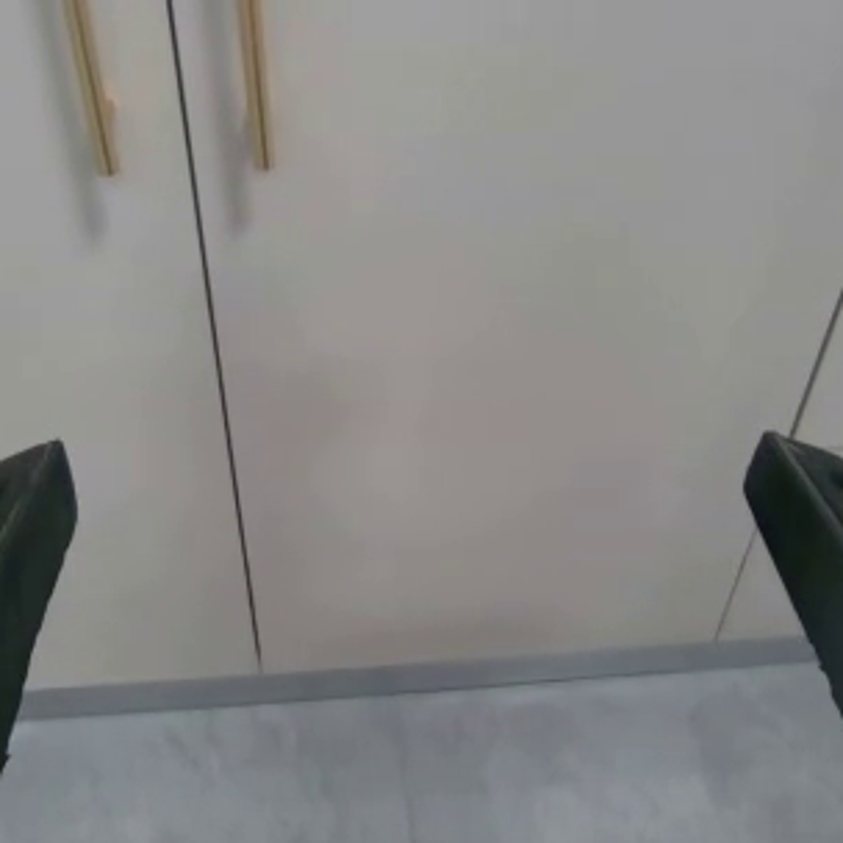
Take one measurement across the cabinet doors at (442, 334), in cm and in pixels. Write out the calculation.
Real span ~ 40.7 cm
Opposite edges: (223, 334), (819, 334)
Apparent span = 819 - 223 = 596 px
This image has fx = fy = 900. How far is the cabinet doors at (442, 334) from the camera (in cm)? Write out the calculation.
Depth = focal length * real span / apparent span = 900 * 40.7 / 596 = 61.5 cm
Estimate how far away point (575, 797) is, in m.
0.854
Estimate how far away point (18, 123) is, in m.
0.473
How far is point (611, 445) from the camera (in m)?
0.668
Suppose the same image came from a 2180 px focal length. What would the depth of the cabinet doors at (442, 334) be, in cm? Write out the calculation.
Depth = focal length * real span / apparent span = 2180 * 40.7 / 596 = 148.9 cm
